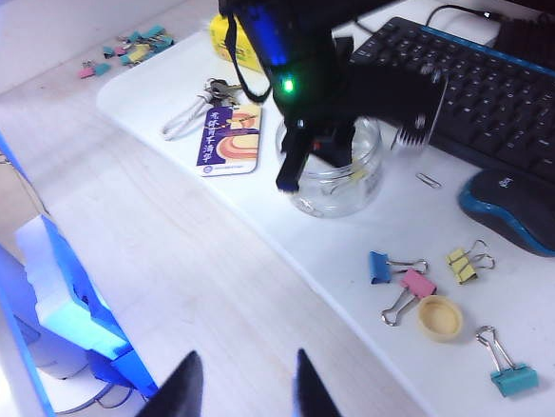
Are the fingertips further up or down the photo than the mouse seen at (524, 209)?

Down.

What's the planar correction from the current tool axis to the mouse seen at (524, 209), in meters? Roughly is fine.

Right: 0.19 meters, down: 0.12 meters.

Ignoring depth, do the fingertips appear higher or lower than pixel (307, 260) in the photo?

Lower.

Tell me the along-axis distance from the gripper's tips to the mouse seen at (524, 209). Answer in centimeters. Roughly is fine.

23 centimeters.

